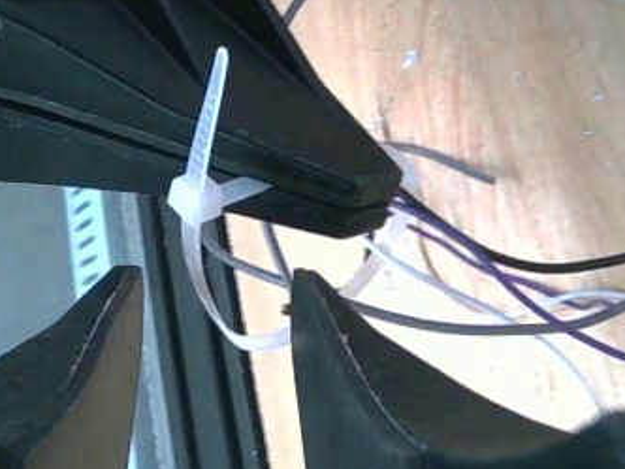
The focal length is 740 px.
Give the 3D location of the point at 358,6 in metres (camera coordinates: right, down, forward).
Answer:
(0.018, -0.093, 0.301)

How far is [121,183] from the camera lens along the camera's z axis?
142mm

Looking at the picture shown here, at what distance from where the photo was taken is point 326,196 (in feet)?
0.44

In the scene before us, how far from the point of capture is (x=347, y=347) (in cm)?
10.1

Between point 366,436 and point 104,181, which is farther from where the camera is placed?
point 104,181

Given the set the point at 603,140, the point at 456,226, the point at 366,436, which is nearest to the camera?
the point at 366,436

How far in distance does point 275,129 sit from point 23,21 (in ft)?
0.16

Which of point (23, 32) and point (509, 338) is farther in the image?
point (509, 338)

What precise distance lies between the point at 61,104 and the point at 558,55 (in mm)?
171

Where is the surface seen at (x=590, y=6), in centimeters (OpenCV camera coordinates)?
(8.7, -7.2, 23.8)

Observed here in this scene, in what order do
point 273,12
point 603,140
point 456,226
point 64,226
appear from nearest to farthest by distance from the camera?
point 273,12
point 603,140
point 456,226
point 64,226

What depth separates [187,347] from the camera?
0.36 meters

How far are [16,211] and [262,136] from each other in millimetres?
414

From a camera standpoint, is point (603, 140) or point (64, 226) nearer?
point (603, 140)

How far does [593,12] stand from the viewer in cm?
23.7

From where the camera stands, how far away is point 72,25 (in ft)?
0.47

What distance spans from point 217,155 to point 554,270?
14.5 cm

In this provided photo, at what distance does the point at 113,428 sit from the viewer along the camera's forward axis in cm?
11.3

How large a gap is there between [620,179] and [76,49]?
0.17 metres

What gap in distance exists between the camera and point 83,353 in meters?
0.10

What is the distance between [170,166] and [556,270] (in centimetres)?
14.8

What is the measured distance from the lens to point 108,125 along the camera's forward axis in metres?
0.14

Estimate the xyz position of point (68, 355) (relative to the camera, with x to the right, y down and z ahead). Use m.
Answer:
(-0.032, 0.016, 0.095)
